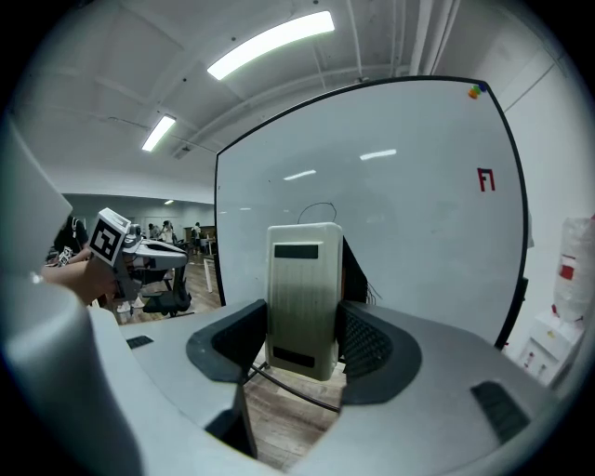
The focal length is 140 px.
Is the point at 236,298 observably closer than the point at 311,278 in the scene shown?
No

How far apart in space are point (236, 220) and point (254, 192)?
16.4cm

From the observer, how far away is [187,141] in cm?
242.4

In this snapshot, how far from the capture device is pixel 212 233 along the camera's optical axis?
16.804 feet

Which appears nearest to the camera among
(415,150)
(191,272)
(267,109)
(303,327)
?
(303,327)

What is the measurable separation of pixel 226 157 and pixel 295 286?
807mm

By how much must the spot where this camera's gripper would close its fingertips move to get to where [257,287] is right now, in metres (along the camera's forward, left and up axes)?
(0.454, 0.164, -0.175)

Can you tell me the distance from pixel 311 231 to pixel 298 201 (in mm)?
355

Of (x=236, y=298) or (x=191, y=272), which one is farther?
(x=191, y=272)

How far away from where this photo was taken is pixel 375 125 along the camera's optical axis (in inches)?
11.54

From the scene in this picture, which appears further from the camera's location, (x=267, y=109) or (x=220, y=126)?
(x=220, y=126)

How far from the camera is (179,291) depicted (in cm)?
134.5

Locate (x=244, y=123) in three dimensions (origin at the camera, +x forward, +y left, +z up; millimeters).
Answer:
(2485, 1187, 2428)

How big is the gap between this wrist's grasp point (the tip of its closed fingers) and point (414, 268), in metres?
0.331

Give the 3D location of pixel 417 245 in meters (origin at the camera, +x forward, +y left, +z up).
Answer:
(0.270, -0.280, -0.028)

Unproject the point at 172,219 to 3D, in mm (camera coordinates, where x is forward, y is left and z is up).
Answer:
(4077, 4573, 513)

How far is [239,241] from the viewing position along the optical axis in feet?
1.990

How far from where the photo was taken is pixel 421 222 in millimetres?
263

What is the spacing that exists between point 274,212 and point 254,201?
4.70 inches

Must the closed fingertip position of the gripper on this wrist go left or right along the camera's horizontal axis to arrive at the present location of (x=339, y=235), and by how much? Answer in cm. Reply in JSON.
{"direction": "right", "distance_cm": 3.4}

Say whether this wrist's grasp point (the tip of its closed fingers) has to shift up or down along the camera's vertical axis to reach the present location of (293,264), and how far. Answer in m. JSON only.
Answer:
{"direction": "up", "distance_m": 0.033}

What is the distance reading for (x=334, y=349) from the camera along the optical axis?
0.256ft

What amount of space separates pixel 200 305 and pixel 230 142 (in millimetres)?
3840

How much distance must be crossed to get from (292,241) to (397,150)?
375mm

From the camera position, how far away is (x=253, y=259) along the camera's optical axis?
1.848 ft

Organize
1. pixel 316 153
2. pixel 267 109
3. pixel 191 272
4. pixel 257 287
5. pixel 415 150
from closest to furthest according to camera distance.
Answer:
pixel 415 150 < pixel 316 153 < pixel 257 287 < pixel 267 109 < pixel 191 272

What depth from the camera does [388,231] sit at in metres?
0.306
